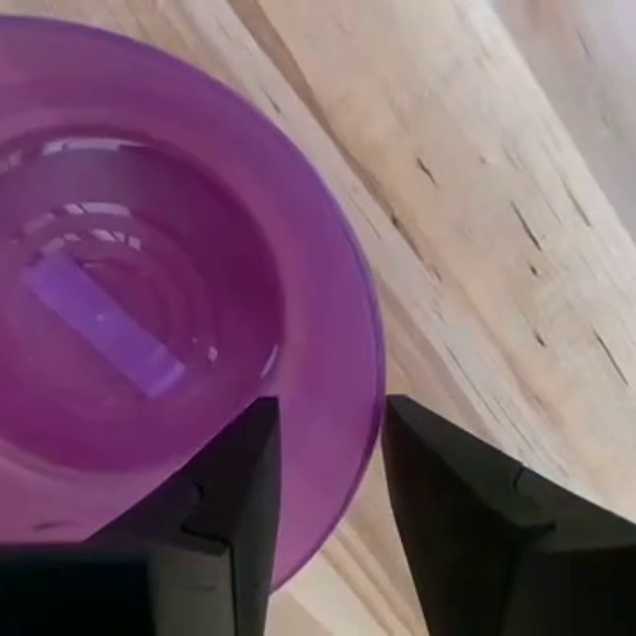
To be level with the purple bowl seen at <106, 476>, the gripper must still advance 4 cm.
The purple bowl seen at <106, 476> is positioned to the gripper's left.
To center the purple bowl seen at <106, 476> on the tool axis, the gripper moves 6 cm to the left and 4 cm down.
